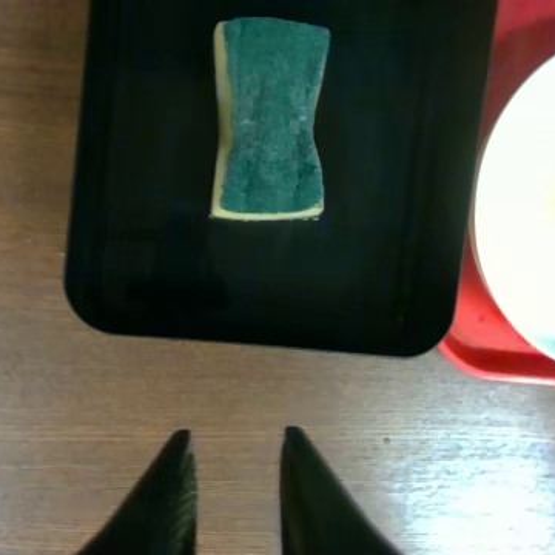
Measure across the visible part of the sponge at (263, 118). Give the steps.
True size ~ 4.6 cm
Edge pixels: (219, 118), (313, 120)
Apparent size = sqrt((313 - 219)**2 + (120 - 118)**2) = 94 px
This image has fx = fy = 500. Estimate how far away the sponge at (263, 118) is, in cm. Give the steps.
Distance = focal length * true size / apparent size = 500 * 4.6 / 94 = 24.5 cm
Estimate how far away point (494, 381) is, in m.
0.30
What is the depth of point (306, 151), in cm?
24.2
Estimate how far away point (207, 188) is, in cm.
26.5
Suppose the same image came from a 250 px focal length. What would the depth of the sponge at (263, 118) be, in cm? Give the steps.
Distance = focal length * true size / apparent size = 250 * 4.6 / 94 = 12.2 cm
